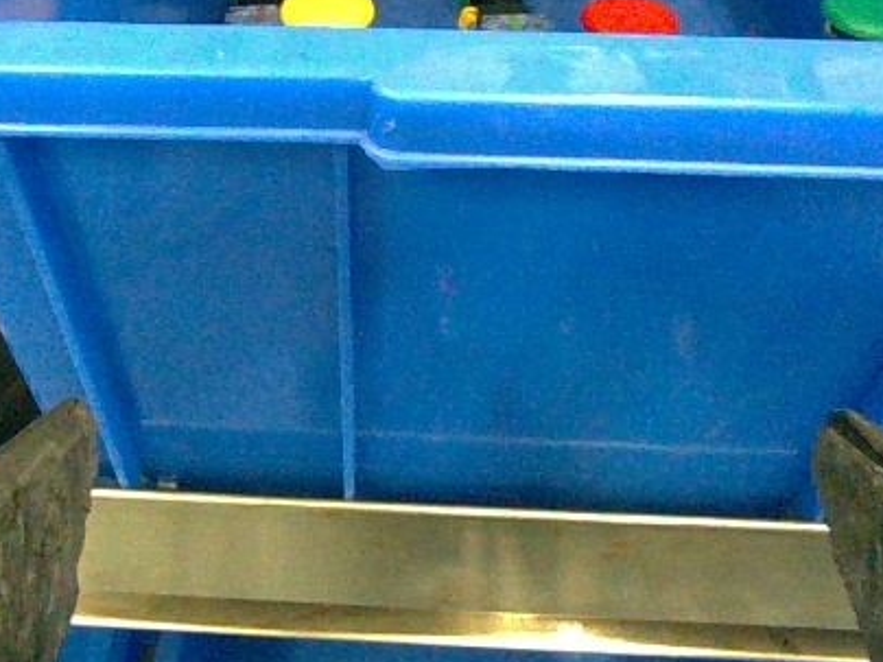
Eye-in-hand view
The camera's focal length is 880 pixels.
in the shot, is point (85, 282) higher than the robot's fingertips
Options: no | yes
yes

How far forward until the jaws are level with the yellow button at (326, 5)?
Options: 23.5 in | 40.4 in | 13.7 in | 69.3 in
13.7 in

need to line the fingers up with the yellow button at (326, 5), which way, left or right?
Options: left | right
left

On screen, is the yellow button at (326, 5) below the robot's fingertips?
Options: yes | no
no

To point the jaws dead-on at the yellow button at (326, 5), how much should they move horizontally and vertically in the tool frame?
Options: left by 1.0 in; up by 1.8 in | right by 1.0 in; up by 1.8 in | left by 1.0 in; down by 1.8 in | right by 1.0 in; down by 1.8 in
left by 1.0 in; down by 1.8 in

